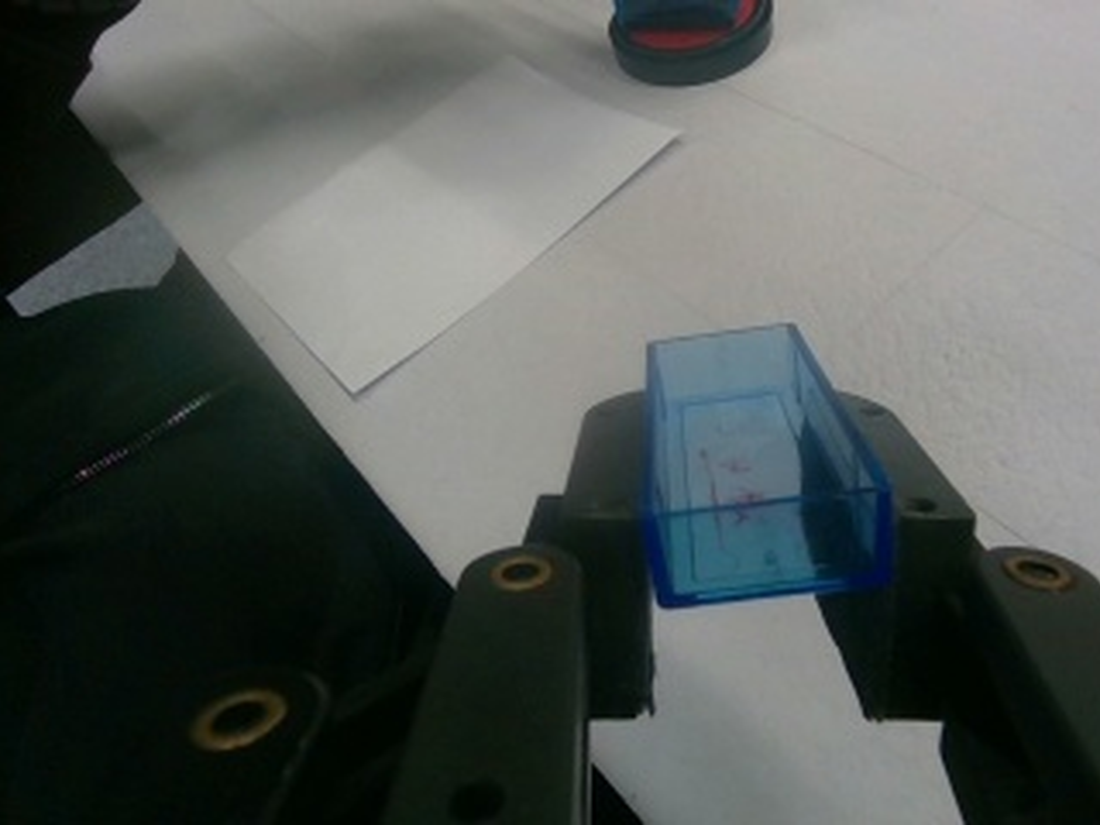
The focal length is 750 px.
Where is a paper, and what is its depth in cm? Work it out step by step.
Position in the image: (438, 214)
Endpoints: (292, 325), (584, 100)
Apparent size = √((584 − 292)² + (325 − 100)²) = 369 px
Actual size ≈ 14.5 cm
Distance = focal length × actual size ÷ apparent size = 750 × 14.5 ÷ 369 = 29.5 cm
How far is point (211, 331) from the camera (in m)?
0.282
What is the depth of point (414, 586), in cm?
21.5
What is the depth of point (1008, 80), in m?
0.275
